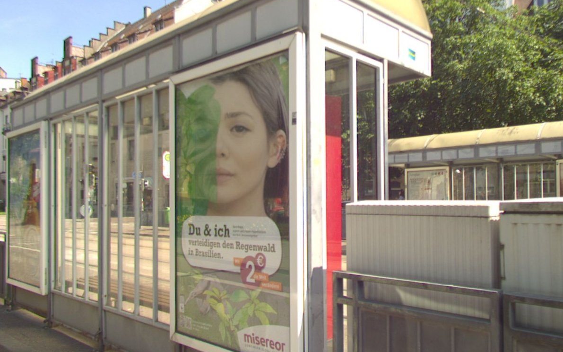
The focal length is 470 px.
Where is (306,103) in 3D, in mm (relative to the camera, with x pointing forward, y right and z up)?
(2557, 137, 382)

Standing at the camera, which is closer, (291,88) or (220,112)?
(291,88)

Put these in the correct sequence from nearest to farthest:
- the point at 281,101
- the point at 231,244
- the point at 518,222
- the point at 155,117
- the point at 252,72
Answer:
the point at 518,222 → the point at 281,101 → the point at 252,72 → the point at 155,117 → the point at 231,244

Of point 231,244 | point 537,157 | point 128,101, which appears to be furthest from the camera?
point 231,244

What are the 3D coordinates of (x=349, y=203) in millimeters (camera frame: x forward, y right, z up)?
(2819, 408, -163)

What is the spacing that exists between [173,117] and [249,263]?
809cm

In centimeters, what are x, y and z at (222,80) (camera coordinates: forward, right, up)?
(302, -37, 58)

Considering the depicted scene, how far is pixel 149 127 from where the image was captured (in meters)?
3.68

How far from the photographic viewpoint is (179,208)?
3358 mm

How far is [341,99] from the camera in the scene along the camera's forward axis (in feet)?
8.98

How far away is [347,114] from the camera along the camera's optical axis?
2783 millimetres

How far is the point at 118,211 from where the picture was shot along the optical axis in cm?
413

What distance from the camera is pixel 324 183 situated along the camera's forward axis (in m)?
2.56

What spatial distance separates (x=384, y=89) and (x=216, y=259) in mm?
9575

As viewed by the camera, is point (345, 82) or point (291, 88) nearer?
point (291, 88)

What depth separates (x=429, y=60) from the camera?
3.46 meters

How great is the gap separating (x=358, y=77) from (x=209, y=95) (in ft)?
3.23

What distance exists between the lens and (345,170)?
2788 millimetres

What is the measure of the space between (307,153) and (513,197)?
1.06 m

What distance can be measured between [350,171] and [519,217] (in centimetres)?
111

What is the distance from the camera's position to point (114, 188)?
4.06 meters

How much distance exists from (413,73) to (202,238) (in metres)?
14.3

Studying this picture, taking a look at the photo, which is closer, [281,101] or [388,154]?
[281,101]
